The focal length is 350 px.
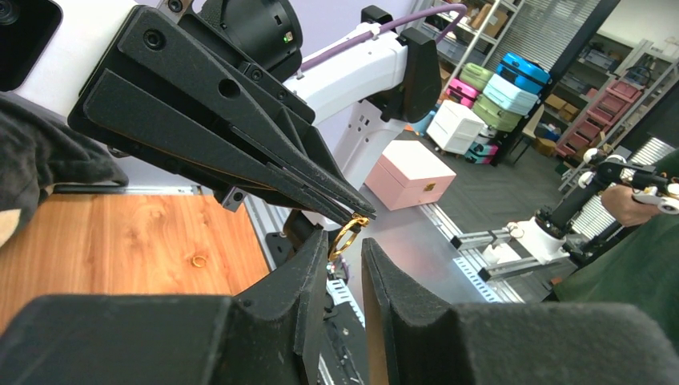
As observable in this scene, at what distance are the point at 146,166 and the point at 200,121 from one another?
0.65m

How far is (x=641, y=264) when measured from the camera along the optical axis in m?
0.81

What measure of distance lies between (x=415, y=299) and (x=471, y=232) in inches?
113.16

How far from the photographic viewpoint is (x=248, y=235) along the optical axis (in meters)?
0.66

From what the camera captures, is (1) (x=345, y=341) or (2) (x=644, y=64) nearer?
(1) (x=345, y=341)

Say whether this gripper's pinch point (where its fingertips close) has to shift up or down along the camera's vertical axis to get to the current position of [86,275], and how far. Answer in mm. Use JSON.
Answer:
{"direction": "down", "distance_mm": 92}

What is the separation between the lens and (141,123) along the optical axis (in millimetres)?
141

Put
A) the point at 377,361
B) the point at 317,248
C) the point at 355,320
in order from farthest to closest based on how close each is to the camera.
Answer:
the point at 355,320 > the point at 317,248 > the point at 377,361

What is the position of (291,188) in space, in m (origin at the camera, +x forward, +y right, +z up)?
(0.149, -0.024, 0.003)

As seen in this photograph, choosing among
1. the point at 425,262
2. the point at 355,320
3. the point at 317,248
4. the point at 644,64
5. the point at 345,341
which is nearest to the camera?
the point at 317,248

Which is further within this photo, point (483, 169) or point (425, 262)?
point (483, 169)

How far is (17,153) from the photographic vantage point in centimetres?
44.1

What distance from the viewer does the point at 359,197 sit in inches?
5.94

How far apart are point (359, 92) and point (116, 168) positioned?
0.49 metres

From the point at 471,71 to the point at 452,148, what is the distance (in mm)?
992

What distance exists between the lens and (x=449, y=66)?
4.42m

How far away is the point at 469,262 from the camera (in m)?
0.88

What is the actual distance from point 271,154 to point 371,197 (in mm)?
793

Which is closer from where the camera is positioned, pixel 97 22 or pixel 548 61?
pixel 97 22

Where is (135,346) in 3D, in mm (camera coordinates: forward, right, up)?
(31, -19, -13)

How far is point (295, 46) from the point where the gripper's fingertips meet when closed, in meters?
0.18

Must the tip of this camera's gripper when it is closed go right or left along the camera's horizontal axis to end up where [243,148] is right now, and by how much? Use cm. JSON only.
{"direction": "left", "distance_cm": 4.5}

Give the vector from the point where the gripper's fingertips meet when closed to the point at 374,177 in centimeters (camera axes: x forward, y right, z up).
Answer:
(79.4, 7.8, 6.8)

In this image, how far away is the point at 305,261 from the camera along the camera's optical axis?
10.5cm

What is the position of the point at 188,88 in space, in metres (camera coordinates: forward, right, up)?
(0.143, -0.065, 0.044)

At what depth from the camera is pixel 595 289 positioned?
36.88 inches

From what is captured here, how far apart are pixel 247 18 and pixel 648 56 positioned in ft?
18.17
